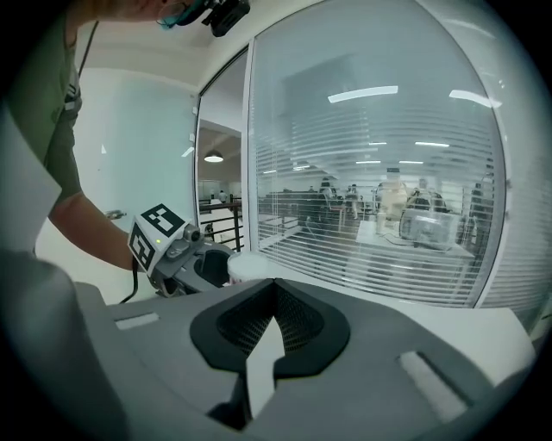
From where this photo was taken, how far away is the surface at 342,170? The camera is 40.6cm from the surface at 342,170.
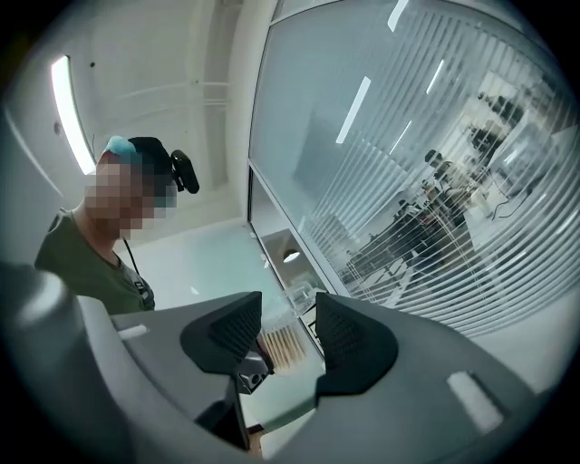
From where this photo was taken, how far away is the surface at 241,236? The camera is 161.9cm from the surface at 241,236.
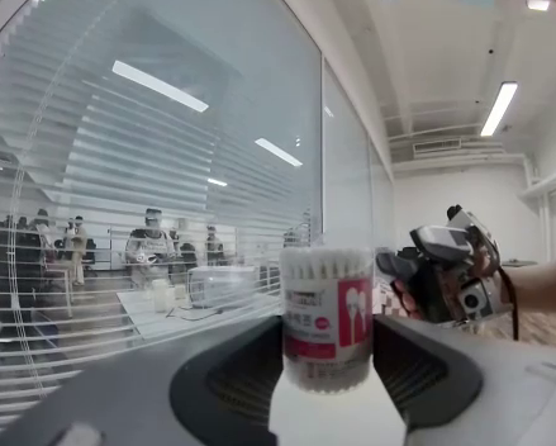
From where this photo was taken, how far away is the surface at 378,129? The camera is 211.0cm from the surface at 378,129.
